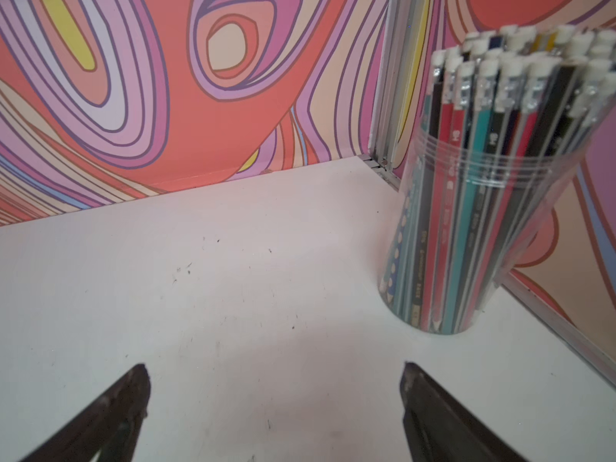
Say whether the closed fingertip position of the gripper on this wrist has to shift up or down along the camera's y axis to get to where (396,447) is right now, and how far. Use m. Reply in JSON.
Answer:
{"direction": "down", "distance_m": 0.082}

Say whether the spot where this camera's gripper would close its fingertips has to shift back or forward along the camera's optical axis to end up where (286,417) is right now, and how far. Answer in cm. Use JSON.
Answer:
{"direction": "forward", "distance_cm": 9.1}

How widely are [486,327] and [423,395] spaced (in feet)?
0.658

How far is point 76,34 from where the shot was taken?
30.0 cm

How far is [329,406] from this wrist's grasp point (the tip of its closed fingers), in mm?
122

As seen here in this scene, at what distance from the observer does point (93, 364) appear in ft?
0.660

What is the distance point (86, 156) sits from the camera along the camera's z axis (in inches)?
14.61

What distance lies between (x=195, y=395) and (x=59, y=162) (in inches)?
16.19

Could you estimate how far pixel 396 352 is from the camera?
22.4 cm

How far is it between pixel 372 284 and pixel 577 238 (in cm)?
17.4

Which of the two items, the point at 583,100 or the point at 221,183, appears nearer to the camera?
the point at 583,100

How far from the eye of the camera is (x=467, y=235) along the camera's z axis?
17.0 cm

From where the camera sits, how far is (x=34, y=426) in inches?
6.60

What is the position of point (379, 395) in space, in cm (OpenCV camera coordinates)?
(5.1, 11.4, 20.0)

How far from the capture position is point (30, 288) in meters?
0.257

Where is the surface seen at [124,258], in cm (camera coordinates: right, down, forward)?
(-22.7, 3.1, 29.4)

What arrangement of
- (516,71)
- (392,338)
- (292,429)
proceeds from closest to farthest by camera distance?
(516,71), (292,429), (392,338)

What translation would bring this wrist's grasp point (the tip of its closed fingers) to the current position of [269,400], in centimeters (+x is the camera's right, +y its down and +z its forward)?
(-1.9, 6.8, 9.8)

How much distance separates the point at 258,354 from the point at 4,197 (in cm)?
48.7

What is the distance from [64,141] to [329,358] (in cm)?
46.7

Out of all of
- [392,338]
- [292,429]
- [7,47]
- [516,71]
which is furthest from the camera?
[7,47]

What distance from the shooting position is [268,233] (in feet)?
1.100

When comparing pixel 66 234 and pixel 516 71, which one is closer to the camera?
pixel 516 71

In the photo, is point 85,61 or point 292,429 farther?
point 85,61

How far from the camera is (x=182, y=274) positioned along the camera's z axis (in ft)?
0.912

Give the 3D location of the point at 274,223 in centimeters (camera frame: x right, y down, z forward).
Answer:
(-4.8, -1.0, 35.0)

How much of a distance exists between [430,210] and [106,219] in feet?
1.365
